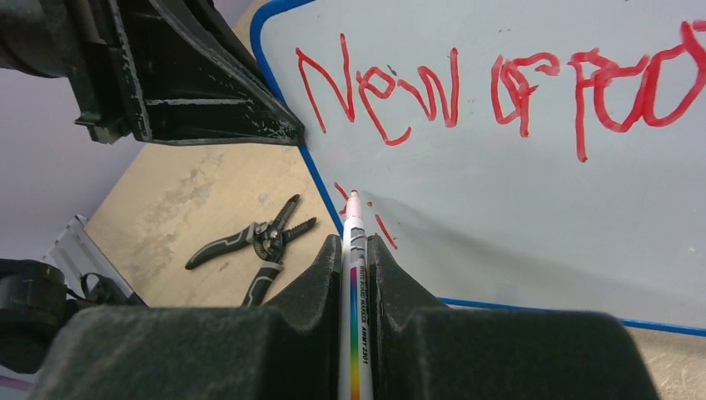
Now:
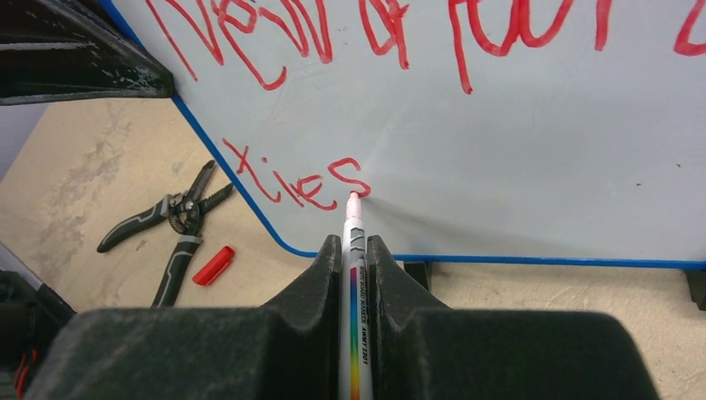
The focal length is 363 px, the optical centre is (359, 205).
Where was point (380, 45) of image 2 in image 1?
[504, 116]
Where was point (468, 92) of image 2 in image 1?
[582, 160]
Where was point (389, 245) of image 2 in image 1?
[475, 291]
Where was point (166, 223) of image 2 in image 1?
[250, 249]
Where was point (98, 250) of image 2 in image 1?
[186, 267]
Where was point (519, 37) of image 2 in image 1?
[641, 117]
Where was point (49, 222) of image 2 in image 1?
[144, 237]
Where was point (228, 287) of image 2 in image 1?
hidden
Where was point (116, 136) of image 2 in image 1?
[208, 165]
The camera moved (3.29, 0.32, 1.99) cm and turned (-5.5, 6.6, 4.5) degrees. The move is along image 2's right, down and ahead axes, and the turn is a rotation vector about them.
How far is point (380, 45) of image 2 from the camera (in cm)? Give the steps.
In image 1: (504, 116)
Lens distortion: small
Without the rotation = (504, 116) rotated by (5.5, -6.6, -4.5) degrees = (452, 73)
Parallax in x = 452 - 380 = 72 px
Pixels from centre = 452 - 359 = 93 px
Depth = (focal length * move right - pixels from centre * move ahead) / parallax = (363 * 3.29 - 93 * 1.99) / 72 = (1194.27 - 185.07) / 72 = 1009.2 / 72 = 14.0 cm
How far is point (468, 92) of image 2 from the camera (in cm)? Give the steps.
In image 1: (582, 160)
Lens distortion: small
Without the rotation = (582, 160) rotated by (5.5, -6.6, -4.5) degrees = (526, 113)
Parallax in x = 526 - 468 = 58 px
Pixels from centre = 526 - 359 = 167 px
Depth = (focal length * move right - pixels from centre * move ahead) / parallax = (363 * 3.29 - 167 * 1.99) / 58 = (1194.27 - 332.33) / 58 = 861.94 / 58 = 14.9 cm
